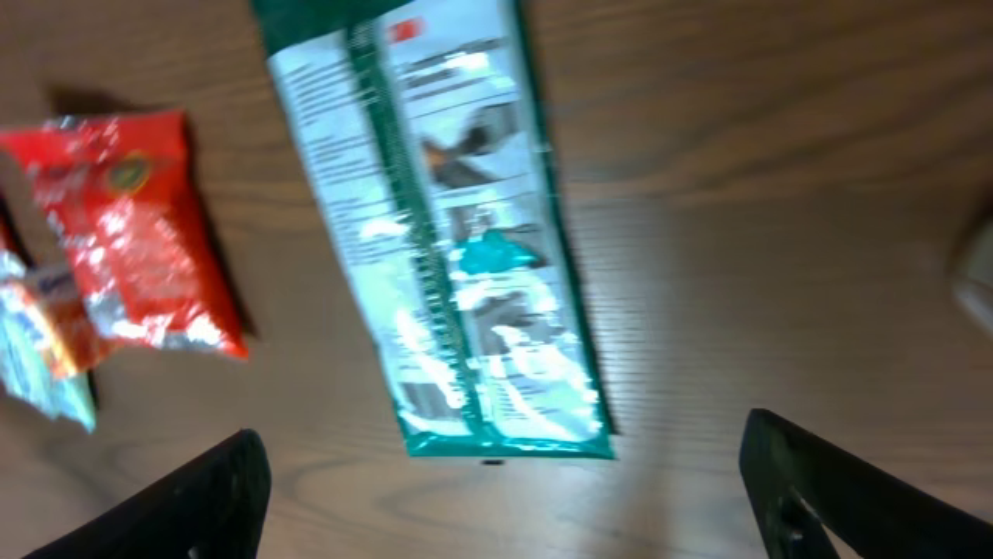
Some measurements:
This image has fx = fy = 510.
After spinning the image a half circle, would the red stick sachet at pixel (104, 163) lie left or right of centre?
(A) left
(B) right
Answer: B
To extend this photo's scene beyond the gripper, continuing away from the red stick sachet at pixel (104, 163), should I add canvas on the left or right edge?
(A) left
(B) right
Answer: B
